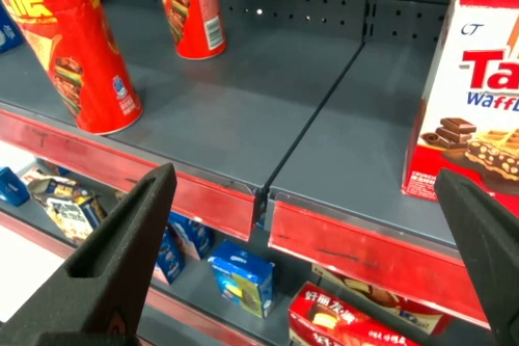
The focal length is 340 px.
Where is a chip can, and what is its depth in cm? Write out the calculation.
Location: (78, 62)
Endpoints: (47, 74), (111, 34)
Size in pixels = √((111 − 47)² + (74 − 34)²) = 75 px
Actual size ≈ 6.6 cm
Distance from the camera = focal length × actual size / size in pixels = 340 × 6.6 / 75 = 29.9 cm
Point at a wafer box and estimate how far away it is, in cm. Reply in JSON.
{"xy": [514, 104], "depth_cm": 19.3}
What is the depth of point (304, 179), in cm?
29.1
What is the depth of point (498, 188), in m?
0.236
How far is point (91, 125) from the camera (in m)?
0.337
